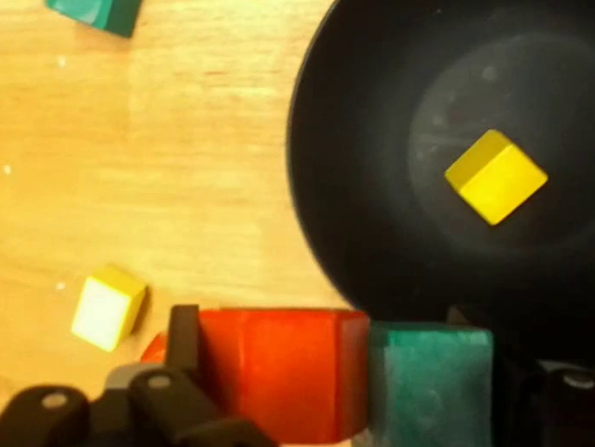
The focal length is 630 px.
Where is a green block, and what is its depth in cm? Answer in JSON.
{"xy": [425, 438], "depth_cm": 14.0}
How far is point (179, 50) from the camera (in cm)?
32.4
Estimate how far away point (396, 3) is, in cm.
24.0
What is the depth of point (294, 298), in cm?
32.7
